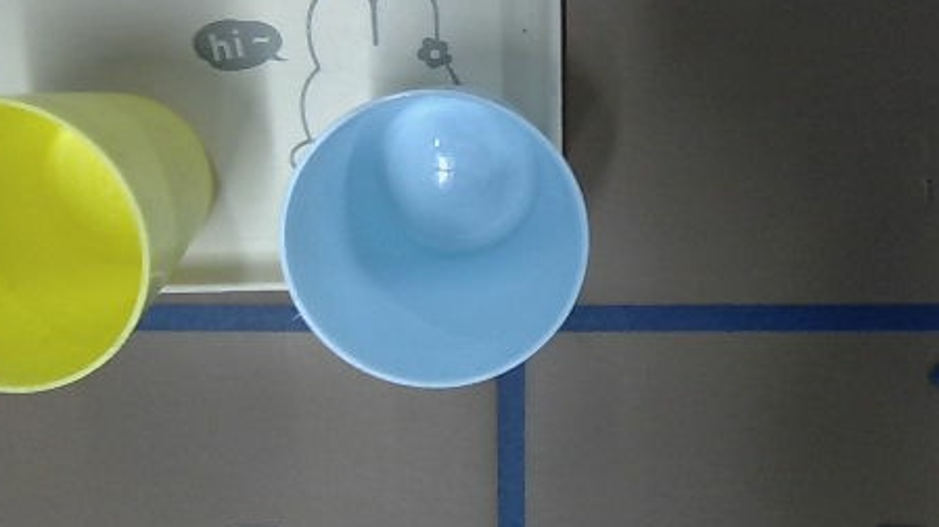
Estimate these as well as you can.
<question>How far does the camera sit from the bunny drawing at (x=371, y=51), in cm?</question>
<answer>Around 31.1 cm.</answer>
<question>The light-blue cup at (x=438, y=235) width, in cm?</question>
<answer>About 7.7 cm, judging by the image.</answer>
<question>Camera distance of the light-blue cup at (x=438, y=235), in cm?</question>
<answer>I'd say 32.0 cm.</answer>
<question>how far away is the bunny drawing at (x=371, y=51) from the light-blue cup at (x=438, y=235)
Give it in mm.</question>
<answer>Roughly 64 mm in a straight line.</answer>
